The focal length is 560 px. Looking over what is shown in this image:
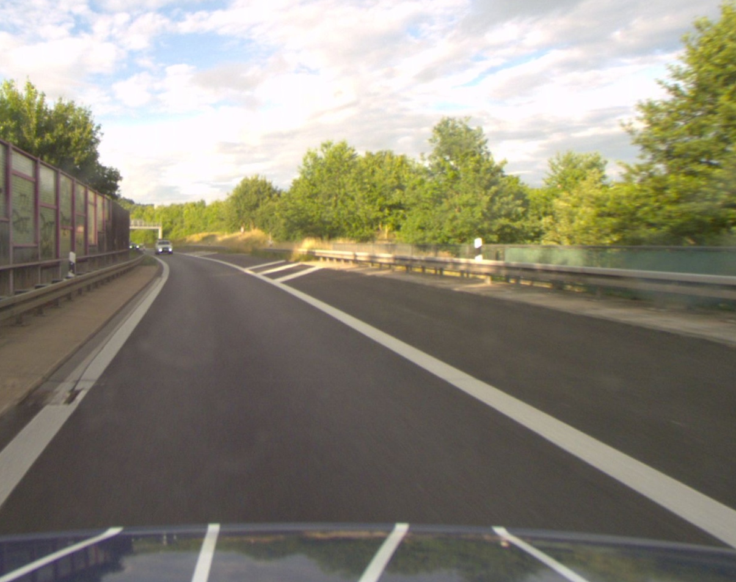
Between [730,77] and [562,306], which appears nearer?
[562,306]

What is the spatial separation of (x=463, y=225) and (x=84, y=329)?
2504cm

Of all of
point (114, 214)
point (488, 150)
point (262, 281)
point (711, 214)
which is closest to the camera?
point (711, 214)

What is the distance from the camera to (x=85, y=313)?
11.0 m

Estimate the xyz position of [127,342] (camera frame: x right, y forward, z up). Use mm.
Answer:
(-3960, 8506, -882)

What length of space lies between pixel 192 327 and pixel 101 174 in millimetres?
20677

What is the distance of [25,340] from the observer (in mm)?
7846

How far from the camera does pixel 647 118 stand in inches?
603

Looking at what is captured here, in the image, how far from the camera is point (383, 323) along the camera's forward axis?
960cm

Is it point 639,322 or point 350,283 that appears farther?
point 350,283

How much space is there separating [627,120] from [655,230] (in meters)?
3.03

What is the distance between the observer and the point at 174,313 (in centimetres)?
1207

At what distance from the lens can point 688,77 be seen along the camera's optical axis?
1471cm

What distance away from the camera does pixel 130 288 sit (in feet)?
54.9

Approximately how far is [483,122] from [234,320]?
90.0 feet

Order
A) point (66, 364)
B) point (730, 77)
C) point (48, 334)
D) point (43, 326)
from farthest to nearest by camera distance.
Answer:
point (730, 77) → point (43, 326) → point (48, 334) → point (66, 364)

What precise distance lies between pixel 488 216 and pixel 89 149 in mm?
21785

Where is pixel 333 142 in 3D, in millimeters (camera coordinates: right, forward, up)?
(-3343, 46554, 12422)

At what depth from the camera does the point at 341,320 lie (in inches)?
389

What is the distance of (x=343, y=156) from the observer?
149ft

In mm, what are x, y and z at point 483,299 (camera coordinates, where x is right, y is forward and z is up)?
(2106, 12576, -138)

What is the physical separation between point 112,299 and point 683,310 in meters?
12.0

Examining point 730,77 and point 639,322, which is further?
point 730,77
